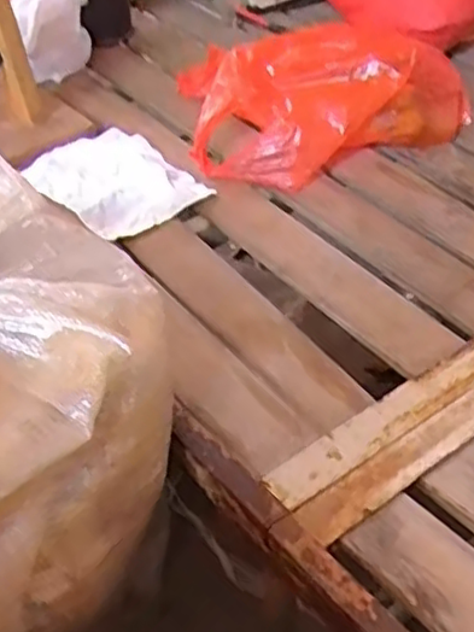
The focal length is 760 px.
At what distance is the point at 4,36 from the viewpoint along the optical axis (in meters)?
0.736

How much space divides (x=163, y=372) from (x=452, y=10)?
2.012ft

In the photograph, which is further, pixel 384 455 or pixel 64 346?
pixel 384 455

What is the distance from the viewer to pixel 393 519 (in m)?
0.480

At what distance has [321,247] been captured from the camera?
679 millimetres

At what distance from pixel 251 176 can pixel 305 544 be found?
38.9 cm

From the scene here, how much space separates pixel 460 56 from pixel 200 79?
32.5 cm

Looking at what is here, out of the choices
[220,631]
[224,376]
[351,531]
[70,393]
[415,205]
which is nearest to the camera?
[70,393]

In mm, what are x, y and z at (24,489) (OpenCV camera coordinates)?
(-116, 95, 414)

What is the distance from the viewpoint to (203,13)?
1.081m

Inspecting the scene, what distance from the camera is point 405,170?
785 millimetres

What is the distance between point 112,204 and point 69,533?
37.2cm

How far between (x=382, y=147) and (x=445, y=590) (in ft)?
1.651

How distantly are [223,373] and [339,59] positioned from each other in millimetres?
368

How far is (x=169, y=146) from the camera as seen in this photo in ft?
2.672

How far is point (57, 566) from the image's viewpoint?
42.4cm

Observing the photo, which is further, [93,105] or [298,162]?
[93,105]

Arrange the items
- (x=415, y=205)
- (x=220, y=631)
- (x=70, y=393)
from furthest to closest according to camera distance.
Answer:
(x=220, y=631) > (x=415, y=205) > (x=70, y=393)

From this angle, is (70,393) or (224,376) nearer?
(70,393)

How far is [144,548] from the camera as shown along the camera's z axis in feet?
2.566

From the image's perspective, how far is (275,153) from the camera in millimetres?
735

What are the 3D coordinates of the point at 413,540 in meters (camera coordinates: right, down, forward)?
(0.111, 0.142, 0.467)

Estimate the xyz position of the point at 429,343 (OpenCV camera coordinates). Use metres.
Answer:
(0.153, 0.022, 0.604)
